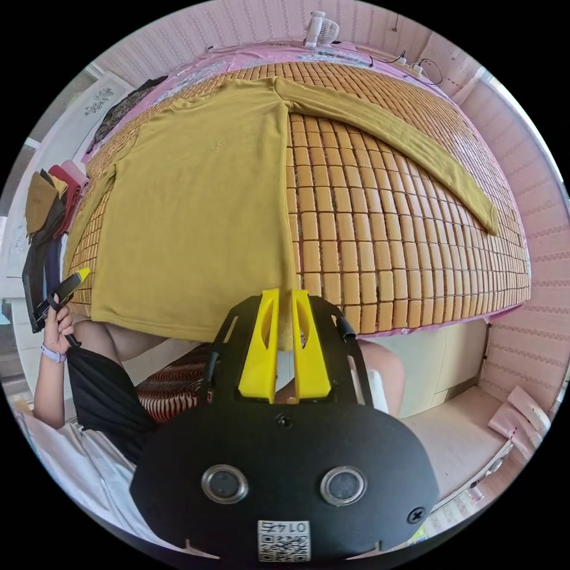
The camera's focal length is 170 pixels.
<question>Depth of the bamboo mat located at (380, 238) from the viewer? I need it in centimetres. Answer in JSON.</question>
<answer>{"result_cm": 20.1}</answer>
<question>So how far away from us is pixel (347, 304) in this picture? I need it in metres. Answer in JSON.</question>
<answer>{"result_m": 0.203}</answer>
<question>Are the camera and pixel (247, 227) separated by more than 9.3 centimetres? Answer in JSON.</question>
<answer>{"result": true}</answer>
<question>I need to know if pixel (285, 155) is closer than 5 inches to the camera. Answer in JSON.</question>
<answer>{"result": false}</answer>
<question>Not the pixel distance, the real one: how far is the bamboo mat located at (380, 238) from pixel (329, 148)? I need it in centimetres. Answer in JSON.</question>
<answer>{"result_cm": 16.9}</answer>
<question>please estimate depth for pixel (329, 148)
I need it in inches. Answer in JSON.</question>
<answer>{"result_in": 8.2}</answer>
